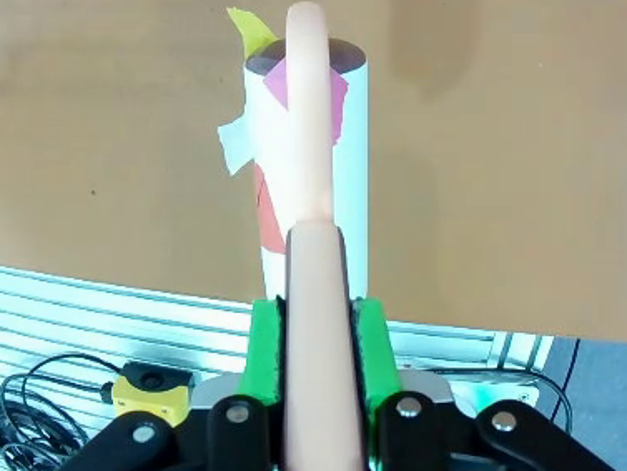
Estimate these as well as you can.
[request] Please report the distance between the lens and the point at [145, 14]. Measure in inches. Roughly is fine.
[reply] 14 inches.
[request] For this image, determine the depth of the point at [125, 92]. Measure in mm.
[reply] 385 millimetres.
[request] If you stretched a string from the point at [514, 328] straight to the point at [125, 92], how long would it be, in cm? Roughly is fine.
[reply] 32 centimetres.
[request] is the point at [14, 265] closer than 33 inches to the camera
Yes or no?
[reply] Yes.
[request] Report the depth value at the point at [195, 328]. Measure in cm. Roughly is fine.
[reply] 61 centimetres.
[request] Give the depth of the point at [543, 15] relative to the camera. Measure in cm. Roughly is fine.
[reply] 31 centimetres.
